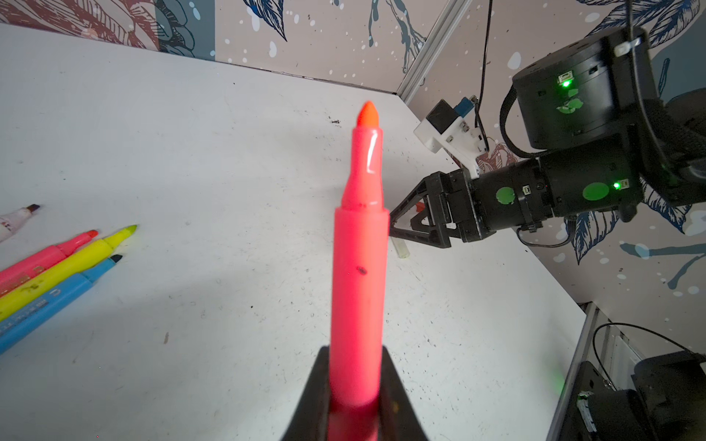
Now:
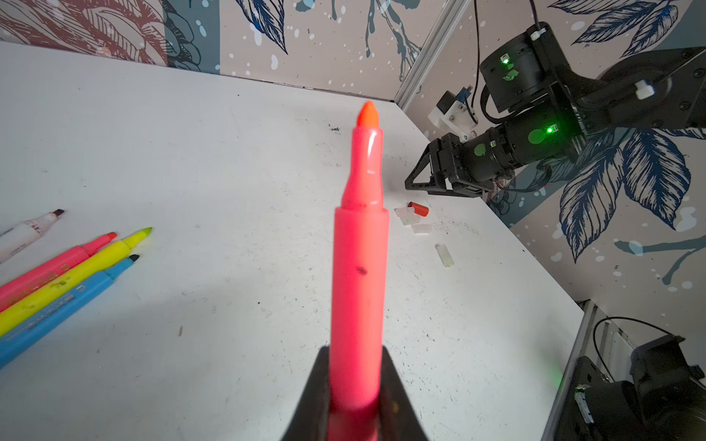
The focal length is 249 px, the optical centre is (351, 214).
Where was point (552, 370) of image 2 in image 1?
[555, 377]
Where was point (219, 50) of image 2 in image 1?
[214, 35]
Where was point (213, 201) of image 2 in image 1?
[205, 197]
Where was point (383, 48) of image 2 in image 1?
[387, 37]
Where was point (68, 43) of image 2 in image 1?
[51, 23]
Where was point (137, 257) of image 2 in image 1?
[120, 257]
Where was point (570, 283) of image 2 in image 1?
[573, 285]
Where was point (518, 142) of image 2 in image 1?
moved
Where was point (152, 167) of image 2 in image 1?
[139, 159]
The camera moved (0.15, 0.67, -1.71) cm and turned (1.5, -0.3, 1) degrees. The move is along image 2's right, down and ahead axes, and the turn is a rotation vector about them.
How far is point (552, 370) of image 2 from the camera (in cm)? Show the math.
In image 1: (555, 377)
Lens distortion: small, but non-square pixels can throw off triangulation
Estimated depth ≈ 38.5 cm
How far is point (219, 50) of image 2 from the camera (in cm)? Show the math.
In image 1: (214, 35)
Lens distortion: small, but non-square pixels can throw off triangulation
Estimated depth ≈ 48.5 cm
